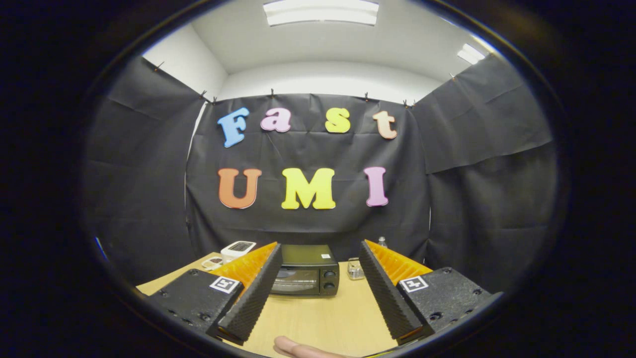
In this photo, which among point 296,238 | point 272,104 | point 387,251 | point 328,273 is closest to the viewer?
point 387,251

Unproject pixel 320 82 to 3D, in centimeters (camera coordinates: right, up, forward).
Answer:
(-1.1, 114.2, 127.7)

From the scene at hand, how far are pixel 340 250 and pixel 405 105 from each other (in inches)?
60.79

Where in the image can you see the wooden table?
[323, 318]

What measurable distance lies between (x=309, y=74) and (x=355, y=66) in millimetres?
594

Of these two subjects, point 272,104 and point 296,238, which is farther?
point 272,104

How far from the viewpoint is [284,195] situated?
101.7 centimetres

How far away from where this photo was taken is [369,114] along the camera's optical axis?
121.1 centimetres

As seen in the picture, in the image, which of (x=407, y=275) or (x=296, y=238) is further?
(x=296, y=238)

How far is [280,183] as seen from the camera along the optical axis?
3.406ft

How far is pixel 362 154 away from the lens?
1.116m

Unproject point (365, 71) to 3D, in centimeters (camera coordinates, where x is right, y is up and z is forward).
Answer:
(49.3, 147.2, 135.7)

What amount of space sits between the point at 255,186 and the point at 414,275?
1.057 m

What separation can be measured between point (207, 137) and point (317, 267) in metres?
1.324

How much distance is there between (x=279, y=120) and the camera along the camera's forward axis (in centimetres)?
114.1

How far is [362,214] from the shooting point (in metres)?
0.995

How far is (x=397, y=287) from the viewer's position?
6.7cm

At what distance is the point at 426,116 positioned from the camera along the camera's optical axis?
102.2cm
